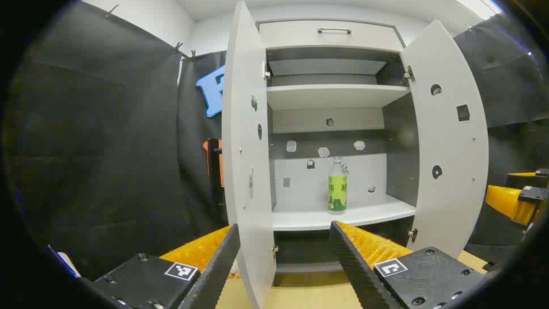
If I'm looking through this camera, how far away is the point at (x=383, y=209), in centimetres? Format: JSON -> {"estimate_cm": 51.1}
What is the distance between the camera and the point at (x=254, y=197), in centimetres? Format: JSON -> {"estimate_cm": 31.0}
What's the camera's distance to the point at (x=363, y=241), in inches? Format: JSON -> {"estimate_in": 4.0}
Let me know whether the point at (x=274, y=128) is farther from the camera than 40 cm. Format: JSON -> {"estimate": true}
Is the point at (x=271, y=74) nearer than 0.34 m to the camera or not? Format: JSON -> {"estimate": false}
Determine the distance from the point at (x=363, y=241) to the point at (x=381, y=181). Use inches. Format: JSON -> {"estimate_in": 29.0}
